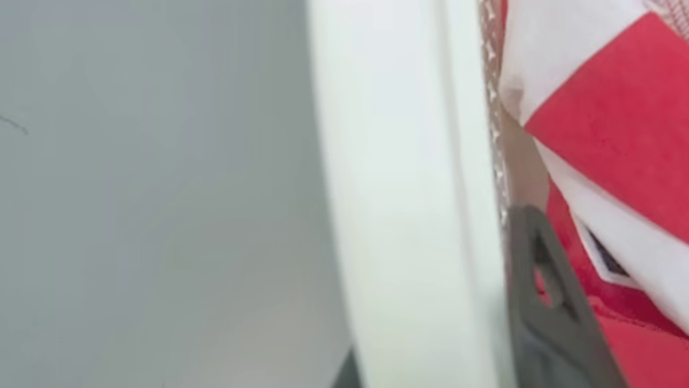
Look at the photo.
Query: So how far is point x=166, y=385 from point x=195, y=157 in centimetres? Number only.
Result: 6.6
Query: Camera distance of point x=538, y=138 in centimetres? Number only.
Result: 14.1
Query: What's the length of the vector from point x=210, y=70 to point x=56, y=39 in centimetres? Number only.
Result: 4.5
Query: Where along the depth axis is point x=56, y=39, counting from the camera in centimetres? Number only.
Result: 20.1
Query: distance camera point x=299, y=285
Report lengths in centimetres. Number only.
Result: 19.4
Query: Point x=195, y=157 is how far from the camera in centimetres? Number only.
Result: 19.7
